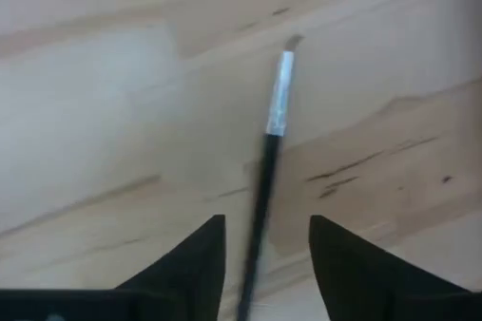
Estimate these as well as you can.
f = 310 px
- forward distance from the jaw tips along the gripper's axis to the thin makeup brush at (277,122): 2 centimetres
